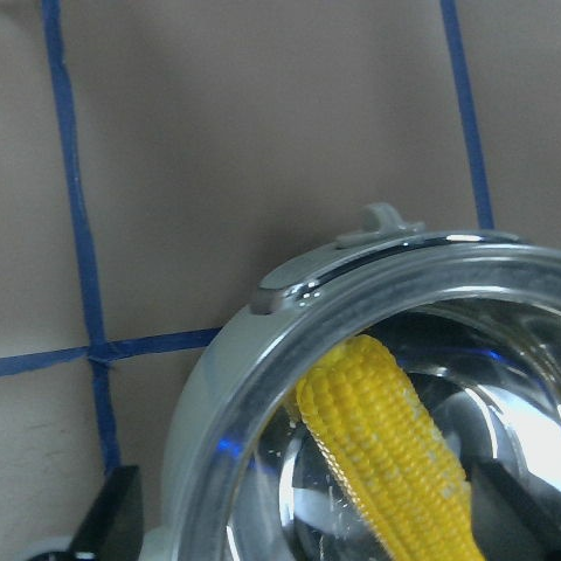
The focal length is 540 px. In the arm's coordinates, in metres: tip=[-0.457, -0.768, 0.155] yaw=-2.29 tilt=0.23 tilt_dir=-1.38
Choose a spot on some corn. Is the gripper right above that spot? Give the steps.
Corn: pixel (390, 461)
Where the gripper would land: (247, 399)
Offset right in the image ≈ 0.051 m
Offset up in the image ≈ -0.015 m
Image right, in the arm's axes = (cos(yaw), sin(yaw)) = (cos(-2.29), sin(-2.29)) = (-0.659, -0.752)
Image up, in the arm's axes = (-sin(yaw), cos(yaw)) = (0.752, -0.659)
Move = offset right · image right + offset up · image up = 0.051 · (-0.659, -0.752) + (-0.015) · (0.752, -0.659) = (-0.045, -0.028) m
Goal = tip + move = (-0.457, -0.768) + (-0.045, -0.028) = (-0.502, -0.796) m
Distance to move = √((-0.045)² + (-0.028)²) = 0.053 m
Lined up (within 0.02 m)? 0.053 ≥ 0.02, so no
